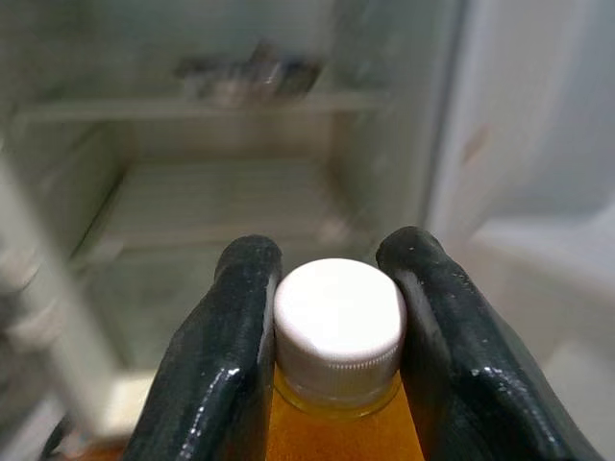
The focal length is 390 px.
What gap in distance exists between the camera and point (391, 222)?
18.42 inches

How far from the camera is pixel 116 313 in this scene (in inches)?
20.36

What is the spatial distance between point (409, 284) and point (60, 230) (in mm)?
477

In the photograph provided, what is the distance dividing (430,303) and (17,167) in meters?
0.451

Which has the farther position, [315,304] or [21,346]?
[21,346]

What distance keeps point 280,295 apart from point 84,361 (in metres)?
0.495

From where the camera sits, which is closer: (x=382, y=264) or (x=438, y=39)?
(x=382, y=264)

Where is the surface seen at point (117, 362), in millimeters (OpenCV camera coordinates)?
(-266, 190, 548)

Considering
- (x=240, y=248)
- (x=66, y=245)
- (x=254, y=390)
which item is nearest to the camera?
(x=254, y=390)

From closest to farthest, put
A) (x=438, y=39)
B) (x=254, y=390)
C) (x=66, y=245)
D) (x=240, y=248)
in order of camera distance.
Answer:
(x=254, y=390), (x=240, y=248), (x=438, y=39), (x=66, y=245)

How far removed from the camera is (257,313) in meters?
0.066

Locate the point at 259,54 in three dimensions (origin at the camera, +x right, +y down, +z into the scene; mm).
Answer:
(-45, -173, 381)

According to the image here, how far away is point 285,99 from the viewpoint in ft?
1.287

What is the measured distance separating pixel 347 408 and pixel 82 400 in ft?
1.715

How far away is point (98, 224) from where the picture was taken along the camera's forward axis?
1.682ft

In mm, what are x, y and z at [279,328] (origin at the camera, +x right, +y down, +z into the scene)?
(-5, 19, 74)

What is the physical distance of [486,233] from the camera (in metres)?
0.243

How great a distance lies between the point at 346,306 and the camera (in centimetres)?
7.5

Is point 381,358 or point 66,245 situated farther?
point 66,245

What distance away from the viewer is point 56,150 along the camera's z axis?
45.3cm

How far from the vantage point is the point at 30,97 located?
402mm

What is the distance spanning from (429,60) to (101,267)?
0.425 m

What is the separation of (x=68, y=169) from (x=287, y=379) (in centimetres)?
50.2
